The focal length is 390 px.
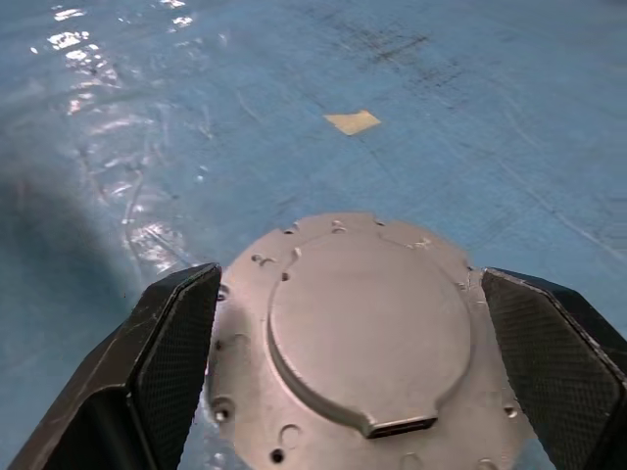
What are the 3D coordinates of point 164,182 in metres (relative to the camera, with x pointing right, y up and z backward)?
(-0.082, 0.032, -0.218)

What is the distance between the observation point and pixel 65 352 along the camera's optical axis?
0.157m

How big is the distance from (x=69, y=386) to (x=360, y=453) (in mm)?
54

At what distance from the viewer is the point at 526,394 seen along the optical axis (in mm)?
81

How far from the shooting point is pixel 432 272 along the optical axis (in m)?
0.099

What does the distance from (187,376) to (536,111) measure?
26.1 centimetres

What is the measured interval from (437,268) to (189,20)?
36.2cm

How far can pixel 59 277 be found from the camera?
18.1 cm

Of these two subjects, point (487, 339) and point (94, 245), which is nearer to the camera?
point (487, 339)

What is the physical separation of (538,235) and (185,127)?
21.2cm

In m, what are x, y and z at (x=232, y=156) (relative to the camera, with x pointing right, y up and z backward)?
(-0.045, 0.050, -0.229)

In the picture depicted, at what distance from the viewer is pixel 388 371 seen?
0.269 feet

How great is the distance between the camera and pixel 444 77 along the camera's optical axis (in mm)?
274

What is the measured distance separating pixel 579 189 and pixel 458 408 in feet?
0.558

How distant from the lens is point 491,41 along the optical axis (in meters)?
0.305

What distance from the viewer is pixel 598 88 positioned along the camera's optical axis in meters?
0.255

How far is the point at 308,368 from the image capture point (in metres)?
0.082

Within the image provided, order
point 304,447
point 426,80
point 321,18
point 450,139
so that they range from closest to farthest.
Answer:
1. point 304,447
2. point 450,139
3. point 426,80
4. point 321,18

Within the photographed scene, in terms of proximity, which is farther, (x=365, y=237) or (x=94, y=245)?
(x=94, y=245)

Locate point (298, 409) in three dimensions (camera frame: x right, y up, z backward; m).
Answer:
(-0.002, -0.036, -0.083)

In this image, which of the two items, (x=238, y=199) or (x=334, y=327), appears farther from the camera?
(x=238, y=199)

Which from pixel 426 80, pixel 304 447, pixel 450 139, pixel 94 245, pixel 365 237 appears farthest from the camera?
pixel 426 80

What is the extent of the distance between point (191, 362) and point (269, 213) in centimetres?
12.6
